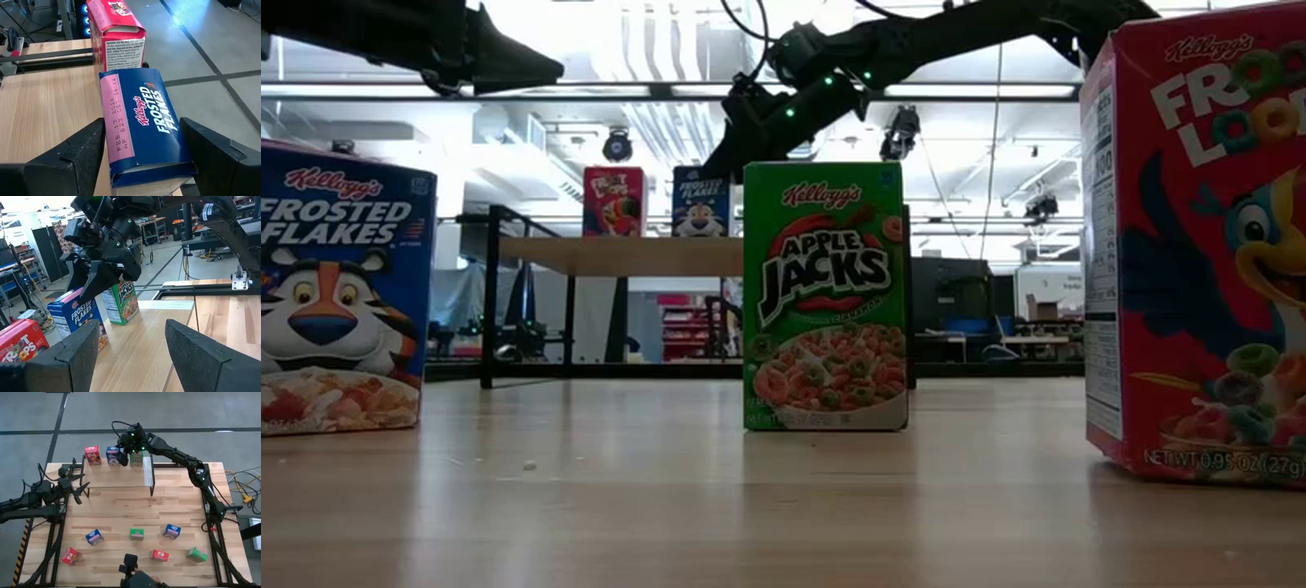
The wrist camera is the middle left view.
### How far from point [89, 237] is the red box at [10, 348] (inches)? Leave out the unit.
7.9

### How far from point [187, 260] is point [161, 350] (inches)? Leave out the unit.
45.1

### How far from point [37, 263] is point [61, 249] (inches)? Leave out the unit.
35.1

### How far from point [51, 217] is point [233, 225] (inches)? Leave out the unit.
226.1

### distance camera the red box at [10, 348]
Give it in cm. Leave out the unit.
19.8

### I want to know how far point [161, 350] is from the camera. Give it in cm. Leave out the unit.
30.3

